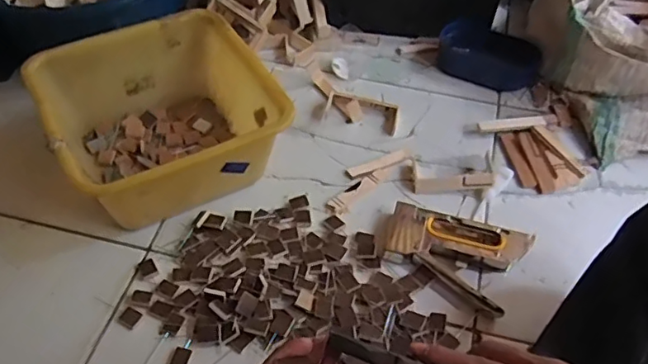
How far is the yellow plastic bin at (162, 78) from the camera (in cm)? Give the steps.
Endpoints: (56, 159), (271, 72)
Actual size: about 29.8 cm
Size in the image = sqrt((271 - 56)^2 + (159 - 72)^2) = 232 px
Focal length: about 560 px
Distance from the camera = focal length * actual size / size in the image = 560 * 29.8 / 232 = 71.9 cm
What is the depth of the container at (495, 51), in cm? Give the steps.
Endpoints: (439, 39), (539, 74)
Actual size: about 16.7 cm
Size in the image = sqrt((539 - 439)^2 + (74 - 39)^2) = 106 px
Distance from the camera = focal length * actual size / size in the image = 560 * 16.7 / 106 = 88.2 cm
